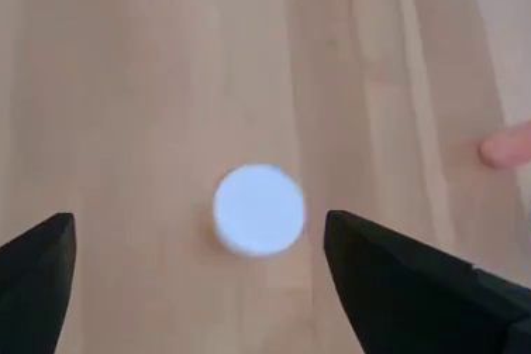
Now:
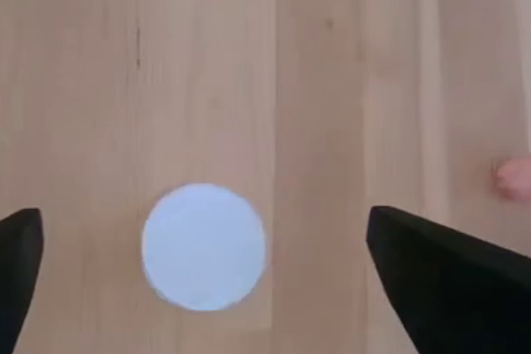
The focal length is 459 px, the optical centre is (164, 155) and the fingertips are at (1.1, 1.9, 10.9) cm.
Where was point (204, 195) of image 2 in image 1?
[258, 172]
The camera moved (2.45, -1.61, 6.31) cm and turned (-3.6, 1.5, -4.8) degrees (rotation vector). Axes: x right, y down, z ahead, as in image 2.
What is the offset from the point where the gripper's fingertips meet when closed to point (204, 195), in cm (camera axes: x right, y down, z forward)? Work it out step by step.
In image 1: (258, 172)
Lens distortion: small
Corrected for the turn = (258, 172) rotated by (3.6, -1.5, 4.8) degrees = (245, 150)
Parallax in y = 150 - 195 = -45 px
Pixels from centre = 150 - 155 = -5 px
Depth = (focal length * move down - pixels from centre * move ahead) / parallax = (459 * (-1.61) - (-5) * 6.31) / (-45) = (-738.99 - (-31.55)) / (-45) = -707.44 / (-45) = 15.7 cm
Right of the camera = (x - centre x) * depth / focal length = (204 - 164) * 15.7 / 459 = 1.4 cm
Down from the camera = (y - centre y) * depth / focal length = (195 - 155) * 15.7 / 459 = 1.4 cm
Offset = (right, down, depth) - fingertips = (1.4, 1.4, 15.7) - (1.1, 1.9, 10.9) = (0.3, -0.5, 4.8) cm
Is that point where the fingertips would close? no
